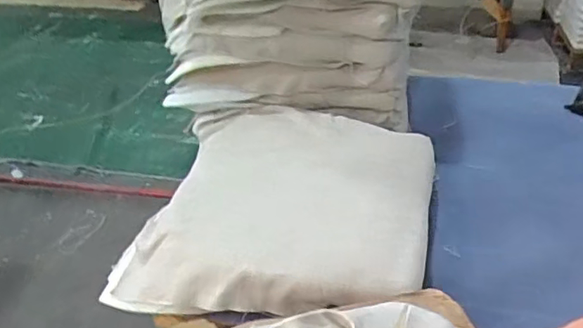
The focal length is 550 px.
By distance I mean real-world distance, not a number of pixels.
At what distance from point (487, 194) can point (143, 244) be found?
30.07 inches

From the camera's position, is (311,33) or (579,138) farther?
(579,138)

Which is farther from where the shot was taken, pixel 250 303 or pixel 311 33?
pixel 311 33

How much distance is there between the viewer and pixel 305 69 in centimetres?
129.9

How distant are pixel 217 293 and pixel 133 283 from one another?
18.5 centimetres

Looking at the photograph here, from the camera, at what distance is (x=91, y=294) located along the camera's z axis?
219.4 centimetres

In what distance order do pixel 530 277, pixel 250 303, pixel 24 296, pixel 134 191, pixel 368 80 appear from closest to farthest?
1. pixel 250 303
2. pixel 530 277
3. pixel 368 80
4. pixel 24 296
5. pixel 134 191

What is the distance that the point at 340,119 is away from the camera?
124.9 cm

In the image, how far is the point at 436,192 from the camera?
1254 mm

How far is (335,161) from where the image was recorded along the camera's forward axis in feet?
3.68

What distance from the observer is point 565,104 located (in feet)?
4.99

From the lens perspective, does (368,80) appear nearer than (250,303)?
No

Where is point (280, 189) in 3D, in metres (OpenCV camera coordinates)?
(-0.020, 0.050, 1.048)

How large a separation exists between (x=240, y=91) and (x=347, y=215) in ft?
1.64

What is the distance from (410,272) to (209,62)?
719 millimetres

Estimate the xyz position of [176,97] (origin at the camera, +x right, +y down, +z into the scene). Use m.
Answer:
(-0.292, -0.169, 1.394)

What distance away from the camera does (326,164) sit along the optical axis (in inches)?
43.89

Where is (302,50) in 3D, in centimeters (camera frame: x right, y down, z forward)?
(2.6, -26.5, 129.0)

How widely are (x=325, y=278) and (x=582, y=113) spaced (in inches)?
39.21

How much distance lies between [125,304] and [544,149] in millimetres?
1063

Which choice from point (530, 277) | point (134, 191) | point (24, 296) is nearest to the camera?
point (530, 277)

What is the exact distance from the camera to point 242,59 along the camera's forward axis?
1313 mm

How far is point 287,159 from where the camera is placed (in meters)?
1.11
